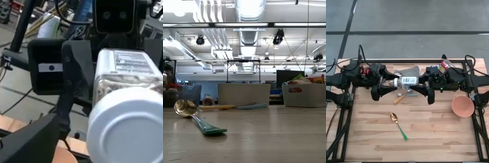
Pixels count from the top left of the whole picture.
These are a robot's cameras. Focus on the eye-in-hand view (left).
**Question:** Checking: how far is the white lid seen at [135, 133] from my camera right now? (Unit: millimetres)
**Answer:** 90 millimetres

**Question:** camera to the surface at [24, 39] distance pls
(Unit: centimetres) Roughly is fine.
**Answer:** 117 centimetres

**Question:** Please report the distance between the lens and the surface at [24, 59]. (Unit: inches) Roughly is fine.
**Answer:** 44 inches

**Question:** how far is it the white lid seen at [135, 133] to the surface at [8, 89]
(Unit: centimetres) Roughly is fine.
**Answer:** 303 centimetres

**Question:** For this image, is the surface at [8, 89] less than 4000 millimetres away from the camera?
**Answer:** yes

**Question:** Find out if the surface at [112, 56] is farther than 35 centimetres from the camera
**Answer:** no

